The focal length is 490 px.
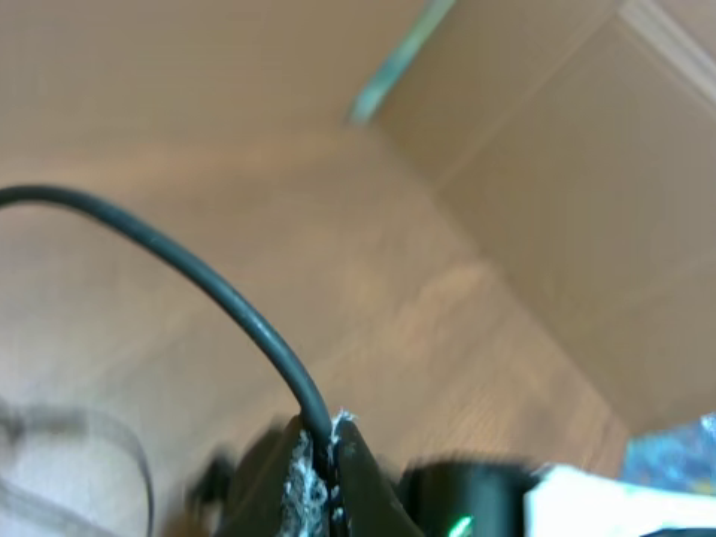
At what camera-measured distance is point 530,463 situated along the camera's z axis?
694mm

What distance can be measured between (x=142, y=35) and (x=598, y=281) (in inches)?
30.57

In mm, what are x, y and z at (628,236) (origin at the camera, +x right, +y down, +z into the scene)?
(433, -51, 800)

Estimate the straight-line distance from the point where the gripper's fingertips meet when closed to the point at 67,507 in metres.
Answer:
0.373

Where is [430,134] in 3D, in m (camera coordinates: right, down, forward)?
(0.136, -0.253, 0.930)

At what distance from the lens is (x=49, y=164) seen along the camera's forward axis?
502mm

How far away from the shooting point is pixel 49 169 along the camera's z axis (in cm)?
49.9

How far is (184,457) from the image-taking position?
0.428 m

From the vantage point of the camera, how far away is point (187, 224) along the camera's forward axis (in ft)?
1.857

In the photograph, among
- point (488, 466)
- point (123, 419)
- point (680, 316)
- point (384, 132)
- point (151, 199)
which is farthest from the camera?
point (384, 132)

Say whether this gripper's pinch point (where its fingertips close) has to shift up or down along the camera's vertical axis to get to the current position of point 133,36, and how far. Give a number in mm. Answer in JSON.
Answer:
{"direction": "up", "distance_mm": 276}

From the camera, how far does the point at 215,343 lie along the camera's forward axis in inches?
19.94

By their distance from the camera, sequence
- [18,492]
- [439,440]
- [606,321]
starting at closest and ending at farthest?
1. [18,492]
2. [439,440]
3. [606,321]

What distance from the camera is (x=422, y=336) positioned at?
704 millimetres

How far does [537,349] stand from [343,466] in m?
0.858

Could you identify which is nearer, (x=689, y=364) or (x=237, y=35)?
(x=237, y=35)

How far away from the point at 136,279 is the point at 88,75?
0.219 m

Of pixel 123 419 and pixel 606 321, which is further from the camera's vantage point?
pixel 606 321

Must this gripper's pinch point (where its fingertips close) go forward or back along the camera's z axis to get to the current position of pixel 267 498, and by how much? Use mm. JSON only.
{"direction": "back", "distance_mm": 34}

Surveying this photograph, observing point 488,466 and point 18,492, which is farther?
point 18,492

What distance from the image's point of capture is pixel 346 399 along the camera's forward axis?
569 millimetres

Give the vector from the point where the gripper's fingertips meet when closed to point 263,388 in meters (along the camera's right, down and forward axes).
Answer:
(-0.095, 0.094, 0.416)

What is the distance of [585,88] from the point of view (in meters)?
0.765

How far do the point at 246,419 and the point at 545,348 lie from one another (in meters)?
0.598

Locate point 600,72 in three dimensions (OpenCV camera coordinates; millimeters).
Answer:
(363, -295, 746)

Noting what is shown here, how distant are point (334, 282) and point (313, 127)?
316 millimetres

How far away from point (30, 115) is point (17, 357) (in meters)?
0.254
